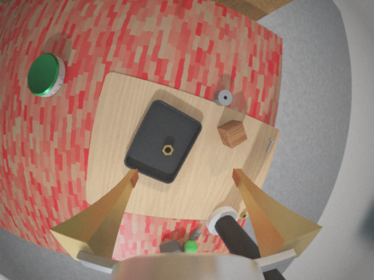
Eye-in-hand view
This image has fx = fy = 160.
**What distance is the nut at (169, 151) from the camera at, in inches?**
11.8

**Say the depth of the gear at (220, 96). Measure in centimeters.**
29.2

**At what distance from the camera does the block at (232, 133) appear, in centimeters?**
29.2

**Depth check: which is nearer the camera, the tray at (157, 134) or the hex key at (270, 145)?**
tray

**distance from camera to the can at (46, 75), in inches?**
7.2

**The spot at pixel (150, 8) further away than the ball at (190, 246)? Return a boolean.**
false

